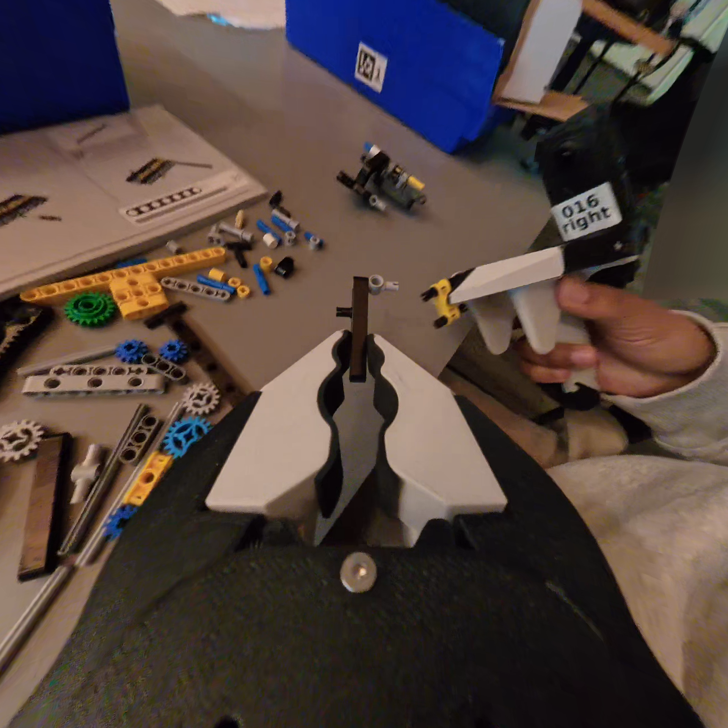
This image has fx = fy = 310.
Operator: Give me the depth of the green gear at [90, 308].
Robot: 166 mm or so.
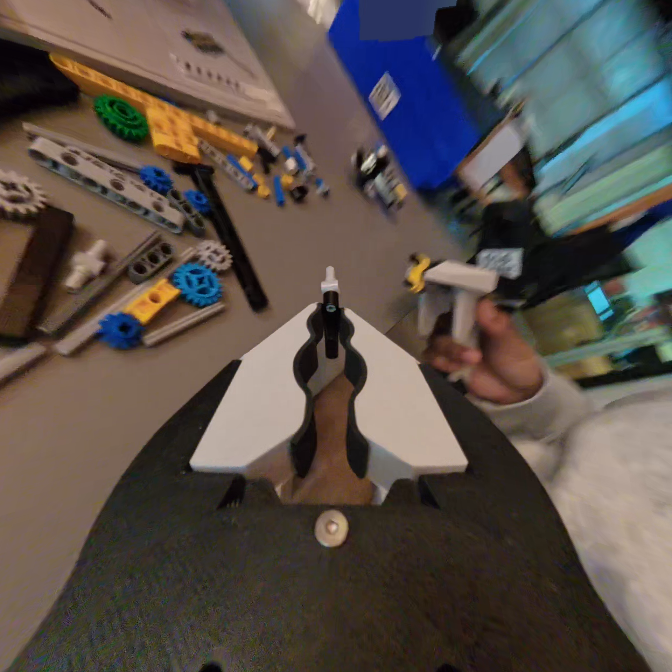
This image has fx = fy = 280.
Operator: Give me the depth of the blue gears at [196, 284].
Robot: 132 mm or so.
